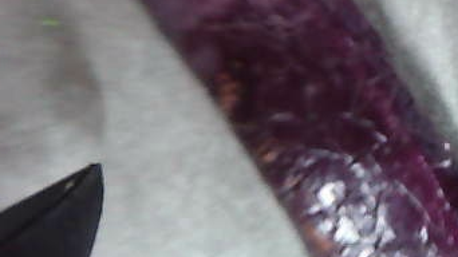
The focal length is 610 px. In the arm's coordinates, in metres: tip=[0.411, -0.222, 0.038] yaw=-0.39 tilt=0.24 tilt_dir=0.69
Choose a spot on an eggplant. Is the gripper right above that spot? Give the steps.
Eggplant: pixel (394, 221)
Going straight down, the gripper lands at: (309, 181)
Error right in the image ≈ 0.015 m
Error up in the image ≈ -0.005 m
Image right, in the arm's axes = (cos(yaw), sin(yaw)) = (cos(-0.39), sin(-0.39)) = (0.925, -0.380)
Image up, in the arm's axes = (-sin(yaw), cos(yaw)) = (0.380, 0.925)
Move = error right × image right + error up × image up = 0.015 × (0.925, -0.380) + (-0.005) × (0.380, 0.925) = (0.012, -0.010) m
New position = tip + move = (0.411, -0.222) + (0.012, -0.010) = (0.423, -0.232) m
Distance to move = √(0.012² + (-0.010)²) = 0.016 m
Lined up (within 0.02 m)? 0.016 < 0.02, so yes
